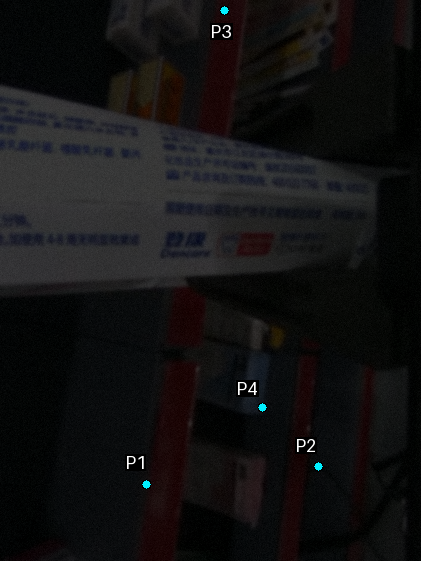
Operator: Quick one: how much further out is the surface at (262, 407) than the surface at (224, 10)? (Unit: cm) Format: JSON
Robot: {"value_cm": 33.7}
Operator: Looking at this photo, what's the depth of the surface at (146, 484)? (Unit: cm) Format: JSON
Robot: {"value_cm": 39.8}
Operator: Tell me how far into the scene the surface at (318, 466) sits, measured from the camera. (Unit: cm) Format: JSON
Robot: {"value_cm": 106.8}
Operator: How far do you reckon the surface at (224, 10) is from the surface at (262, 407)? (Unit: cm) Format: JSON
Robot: {"value_cm": 67.0}
